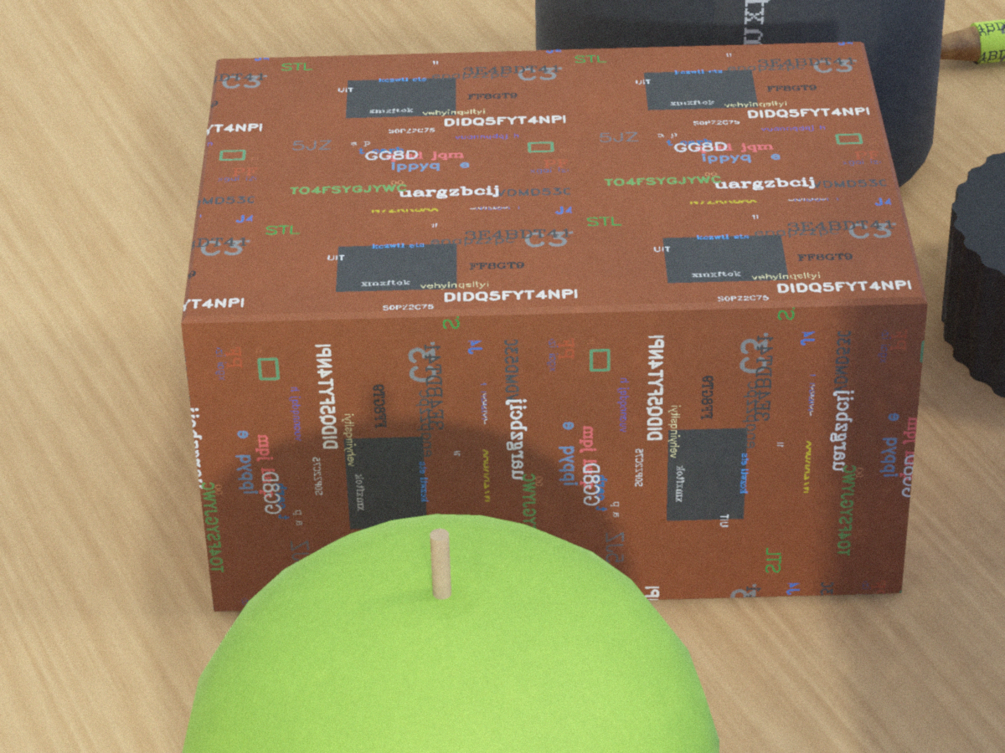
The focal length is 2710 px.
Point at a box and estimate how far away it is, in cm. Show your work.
Pixel: (559, 311)
Opposite edges: (183, 336), (925, 316)
Size in pixels = sqrt((925 - 183)**2 + (336 - 316)**2) = 742 px
Actual size ~ 11.7 cm
Distance from the camera = focal length * actual size / size in pixels = 2710 * 11.7 / 742 = 42.7 cm
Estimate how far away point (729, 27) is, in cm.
51.4
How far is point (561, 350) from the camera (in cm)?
42.9
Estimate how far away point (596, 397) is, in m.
0.435
